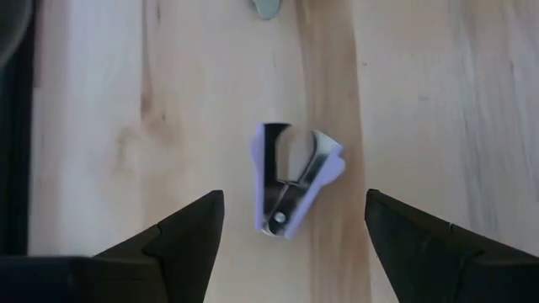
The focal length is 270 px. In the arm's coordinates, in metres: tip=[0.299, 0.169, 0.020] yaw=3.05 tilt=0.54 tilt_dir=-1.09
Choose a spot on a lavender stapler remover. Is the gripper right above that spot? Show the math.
Lavender stapler remover: pixel (290, 182)
Spot straight below the gripper: (306, 198)
Error right in the image ≈ -0.009 m
Error up in the image ≈ 0.008 m
Image right, in the arm's axes = (cos(yaw), sin(yaw)) = (cos(3.05), sin(3.05)) = (-0.996, 0.091)
Image up, in the arm's axes = (-sin(yaw), cos(yaw)) = (-0.091, -0.996)
Move = error right × image right + error up × image up = -0.009 × (-0.996, 0.091) + 0.008 × (-0.091, -0.996) = (0.008, -0.009) m
Target = tip + move = (0.299, 0.169) + (0.008, -0.009) = (0.307, 0.160) m
Length of the move = √(0.008² + (-0.009)²) = 0.012 m
Lined up (within 0.02 m)? 0.012 < 0.02, so yes
